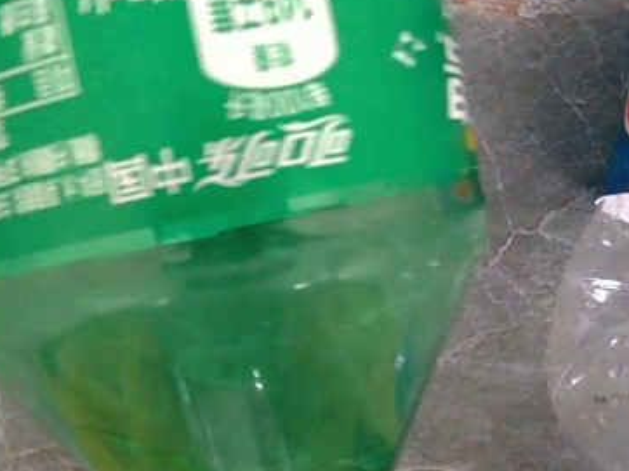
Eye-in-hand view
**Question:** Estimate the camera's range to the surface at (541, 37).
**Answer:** 12.2 cm.

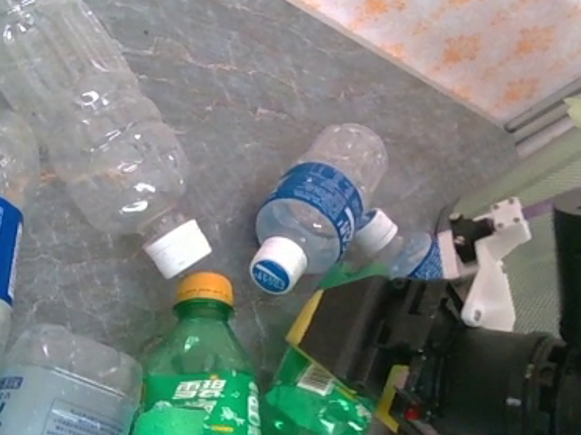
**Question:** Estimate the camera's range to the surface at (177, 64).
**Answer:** 45.3 cm.

